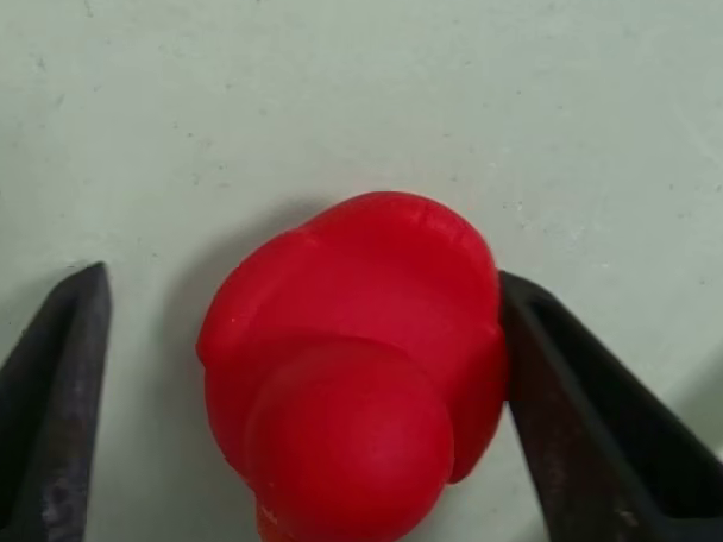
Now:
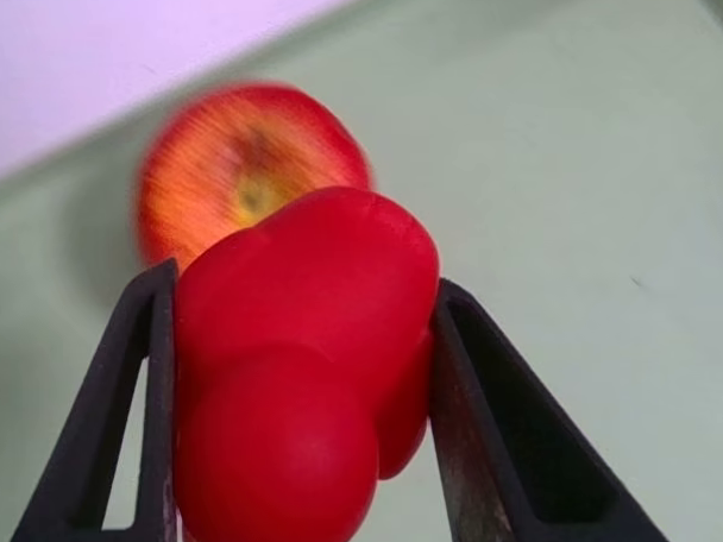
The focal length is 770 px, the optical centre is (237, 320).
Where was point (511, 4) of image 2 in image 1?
out of view
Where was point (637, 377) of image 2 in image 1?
[408, 4]
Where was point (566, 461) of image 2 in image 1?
on the gripper
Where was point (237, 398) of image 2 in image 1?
on the gripper
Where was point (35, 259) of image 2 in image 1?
out of view
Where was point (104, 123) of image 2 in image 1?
out of view
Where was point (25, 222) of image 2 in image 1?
out of view
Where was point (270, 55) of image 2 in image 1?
out of view
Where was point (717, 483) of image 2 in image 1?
[599, 202]
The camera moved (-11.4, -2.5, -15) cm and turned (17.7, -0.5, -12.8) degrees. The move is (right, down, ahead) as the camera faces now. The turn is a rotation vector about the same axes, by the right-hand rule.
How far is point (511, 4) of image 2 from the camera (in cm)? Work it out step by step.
Match in image 1: out of view, so can't triangulate
Depth by eye ≈ 32.1 cm
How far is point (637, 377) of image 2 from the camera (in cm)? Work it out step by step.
Match in image 1: (408, 4)
Lens distortion: small
Corrected for the turn = (408, 4) rotated by (-17.7, 0.5, 12.8) degrees = (440, 298)
Parallax in x = 440 - 637 = -197 px
Pixels from centre = 440 - 237 = 203 px
Depth = (focal length · move right - pixels from centre · move ahead) / parallax = (770 · (-11.4) - 203 · (-15)) / (-197) = (-8778 - (-3045)) / (-197) = -5733 / (-197) = 29.1 cm
